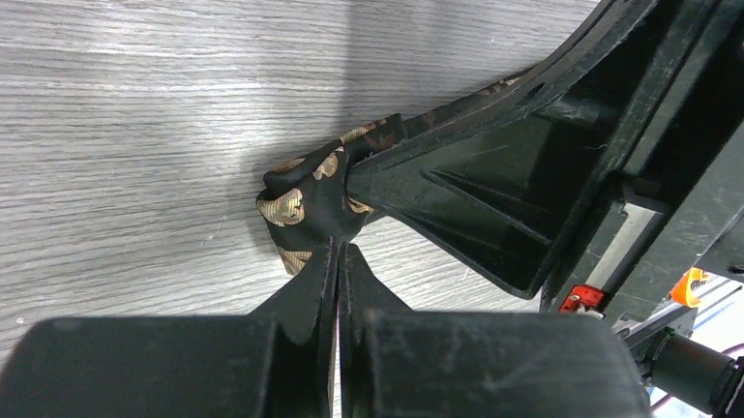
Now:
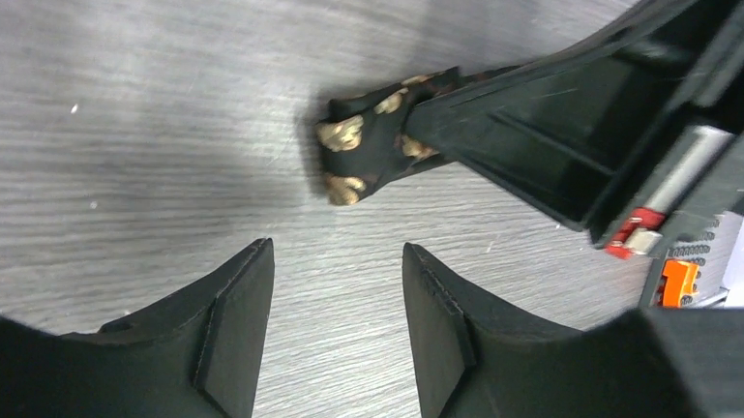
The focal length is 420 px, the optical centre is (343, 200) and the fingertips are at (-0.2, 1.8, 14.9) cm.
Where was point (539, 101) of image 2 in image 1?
[471, 158]
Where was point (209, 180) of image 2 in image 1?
[141, 273]
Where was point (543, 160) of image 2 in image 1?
[484, 219]
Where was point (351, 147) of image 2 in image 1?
[296, 221]
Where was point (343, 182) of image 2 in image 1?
[296, 255]
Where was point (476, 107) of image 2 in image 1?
[409, 168]
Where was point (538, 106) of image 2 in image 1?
[472, 163]
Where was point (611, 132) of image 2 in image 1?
[547, 192]
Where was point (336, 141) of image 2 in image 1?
[280, 216]
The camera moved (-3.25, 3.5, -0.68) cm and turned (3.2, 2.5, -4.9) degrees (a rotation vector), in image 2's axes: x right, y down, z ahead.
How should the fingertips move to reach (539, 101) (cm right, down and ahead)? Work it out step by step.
In image 1: (471, 158)
Lens distortion: small
With the camera's turn undone = (471, 158) rotated by (-3.2, -2.5, 4.9) degrees = (453, 192)
Shift in y = 192 - 101 = 91 px
Pixels from centre = 192 - 200 = -8 px
Depth = (focal length × move down - pixels from centre × move ahead) / shift = (420 × 3.5 - (-8) × (-0.68)) / 91 = (1470 - 5.44) / 91 = 1464.56 / 91 = 16.1 cm
Right of the camera = (x - centre x) × depth / focal length = (539 - 343) × 16.1 / 420 = 7.5 cm
Down from the camera = (y - centre y) × depth / focal length = (101 - 200) × 16.1 / 420 = -3.8 cm
Offset = (right, down, depth) - fingertips = (7.5, -3.8, 16.1) - (-0.2, 1.8, 14.9) = (7.7, -5.6, 1.2) cm
Would closing now pinch that exact spot? no
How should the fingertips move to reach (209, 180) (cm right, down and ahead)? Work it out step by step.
In image 1: (141, 273)
Lens distortion: small
With the camera's turn undone = (141, 273) rotated by (-3.2, -2.5, 4.9) degrees = (109, 280)
Shift in x = 109 - 209 = -100 px
Pixels from centre = 109 - 343 = -234 px
Depth = (focal length × move right - pixels from centre × move ahead) / shift = (420 × (-3.25) - (-234) × (-0.68)) / (-100) = (-1365 - 159.12) / (-100) = -1524.12 / (-100) = 15.2 cm
Right of the camera = (x - centre x) × depth / focal length = (209 - 343) × 15.2 / 420 = -4.8 cm
Down from the camera = (y - centre y) × depth / focal length = (180 - 200) × 15.2 / 420 = -0.7 cm
Offset = (right, down, depth) - fingertips = (-4.8, -0.7, 15.2) - (-0.2, 1.8, 14.9) = (-4.6, -2.5, 0.3) cm
Would closing now pinch that exact spot? no
